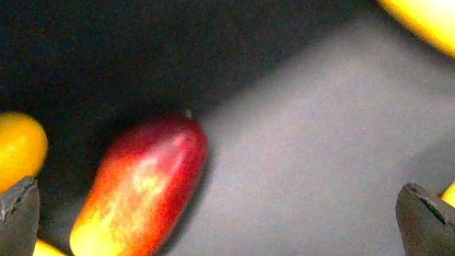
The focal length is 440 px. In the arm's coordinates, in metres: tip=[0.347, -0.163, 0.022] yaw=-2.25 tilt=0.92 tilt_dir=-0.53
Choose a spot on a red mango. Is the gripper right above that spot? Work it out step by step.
Red mango: pixel (140, 193)
Going straight down, the gripper lands at: (252, 247)
Offset right in the image ≈ -0.067 m
Offset up in the image ≈ 0.030 m
Image right, in the arm's axes = (cos(yaw), sin(yaw)) = (cos(-2.25), sin(-2.25)) = (-0.628, -0.778)
Image up, in the arm's axes = (-sin(yaw), cos(yaw)) = (0.778, -0.628)
Move = offset right × image right + offset up × image up = -0.067 × (-0.628, -0.778) + 0.030 × (0.778, -0.628) = (0.065, 0.033) m
New position = tip + move = (0.347, -0.163) + (0.065, 0.033) = (0.412, -0.130) m
Distance to move = √(0.065² + 0.033²) = 0.073 m
Lined up (within 0.02 m)? 0.073 ≥ 0.02, so no
